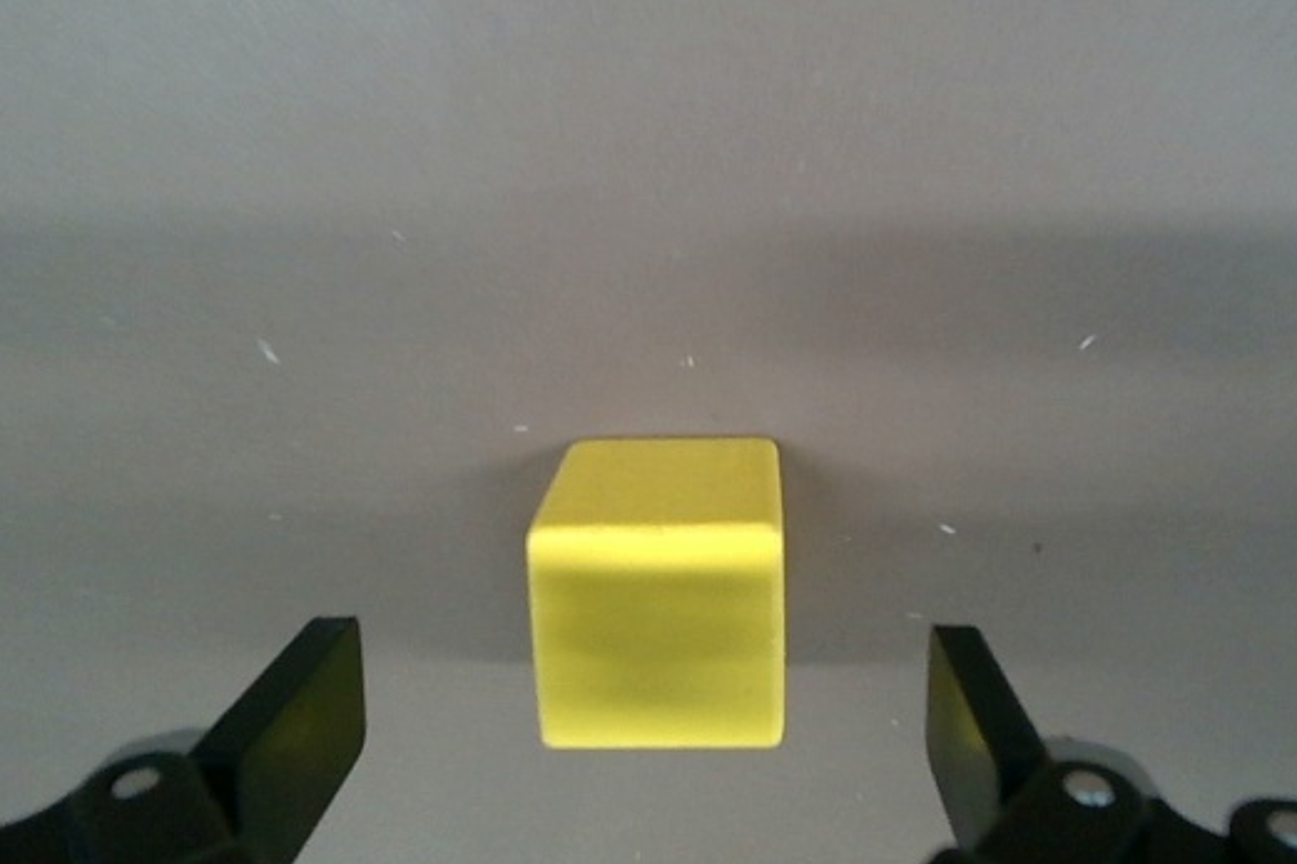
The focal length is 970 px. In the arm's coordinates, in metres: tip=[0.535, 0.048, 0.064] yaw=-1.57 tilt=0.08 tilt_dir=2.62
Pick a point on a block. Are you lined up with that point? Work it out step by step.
Block: at (658, 531)
Where the gripper would land: (666, 582)
Offset right in the image ≈ -0.002 m
Offset up in the image ≈ 0.009 m
Image right, in the arm's axes = (cos(yaw), sin(yaw)) = (cos(-1.57), sin(-1.57)) = (0.001, -1.000)
Image up, in the arm's axes = (-sin(yaw), cos(yaw)) = (1.000, 0.001)
Move = offset right * image right + offset up * image up = -0.002 * (0.001, -1.000) + 0.009 * (1.000, 0.001) = (0.009, 0.002) m
New position = tip + move = (0.535, 0.048) + (0.009, 0.002) = (0.544, 0.050) m
Distance to move = sqrt(0.009^2 + 0.002^2) = 0.009 m
Lined up (within 0.02 m)? 0.009 < 0.02, so yes
